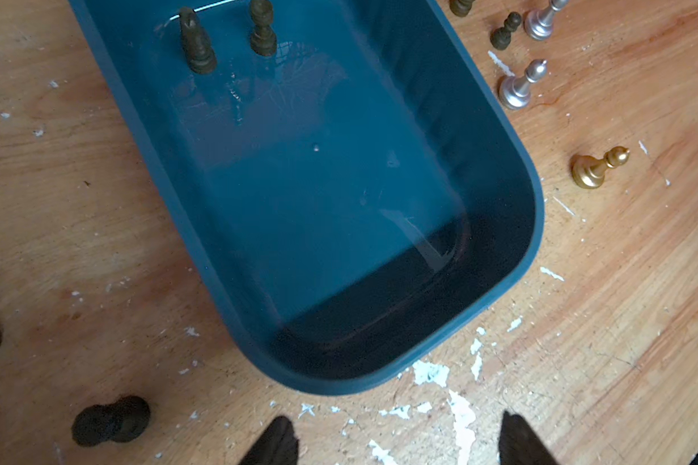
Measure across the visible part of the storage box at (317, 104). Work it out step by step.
Physical span ≈ 16.3 cm
Edge pixels: (156, 187), (456, 34)
Span in pixels = √((456 - 156)² + (187 - 34)²) = 337 px
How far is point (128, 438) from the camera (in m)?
0.17
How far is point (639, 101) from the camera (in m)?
0.33
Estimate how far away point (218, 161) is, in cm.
22.0
